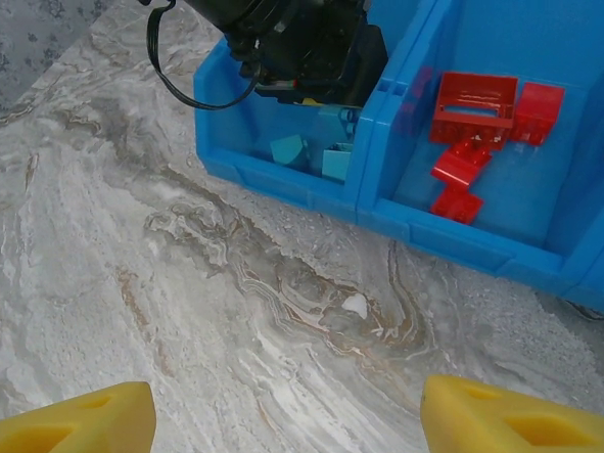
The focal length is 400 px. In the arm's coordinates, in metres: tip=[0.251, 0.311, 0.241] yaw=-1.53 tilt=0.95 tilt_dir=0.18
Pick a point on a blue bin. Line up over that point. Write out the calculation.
Blue bin: pixel (236, 135)
Going straight down, the gripper lands at: (347, 439)
Error right in the picture ≈ -0.077 m
Error up in the picture ≈ 0.263 m
Picture right, in the arm's axes = (cos(yaw), sin(yaw)) = (cos(-1.53), sin(-1.53)) = (0.041, -0.999)
Picture up, in the arm's axes = (-sin(yaw), cos(yaw)) = (0.999, 0.041)
Move = error right · picture right + error up · picture up = -0.077 · (0.041, -0.999) + 0.263 · (0.999, 0.041) = (0.260, 0.088) m
Goal = tip + move = (0.251, 0.311) + (0.260, 0.088) = (0.511, 0.399) m
Distance to move = √(0.260² + 0.088²) = 0.274 m
Lined up before moving (within 0.02 m)? 0.274 ≥ 0.02, so no
